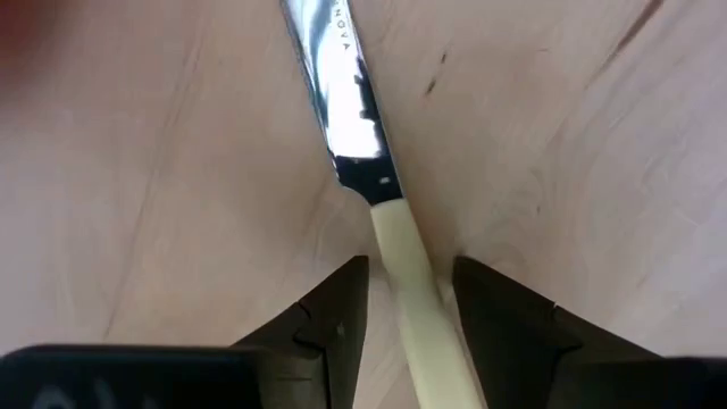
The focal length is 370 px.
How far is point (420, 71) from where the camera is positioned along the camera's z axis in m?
0.09

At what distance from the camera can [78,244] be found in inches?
4.28

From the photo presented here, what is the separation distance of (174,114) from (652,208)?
131 millimetres

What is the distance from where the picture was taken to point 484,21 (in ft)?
0.28

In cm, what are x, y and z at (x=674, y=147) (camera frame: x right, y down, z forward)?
(8.0, -1.6, 9.4)

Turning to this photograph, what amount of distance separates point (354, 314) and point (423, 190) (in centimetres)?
3.7

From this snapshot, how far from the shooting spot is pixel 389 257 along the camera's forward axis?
3.80 inches

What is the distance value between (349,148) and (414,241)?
29 mm

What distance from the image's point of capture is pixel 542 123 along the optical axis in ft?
0.31

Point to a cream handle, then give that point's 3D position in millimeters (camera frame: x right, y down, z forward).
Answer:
[400,260], at (9, 14, 96)

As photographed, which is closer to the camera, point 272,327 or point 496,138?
point 272,327

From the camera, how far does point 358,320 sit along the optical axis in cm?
8.4

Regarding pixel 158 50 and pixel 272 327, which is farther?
pixel 158 50

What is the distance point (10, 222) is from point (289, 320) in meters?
0.10

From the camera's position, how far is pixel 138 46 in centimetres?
9.1

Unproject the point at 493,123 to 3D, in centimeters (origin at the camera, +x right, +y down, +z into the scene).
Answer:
(3.2, -2.2, 9.4)

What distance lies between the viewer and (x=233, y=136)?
94 millimetres
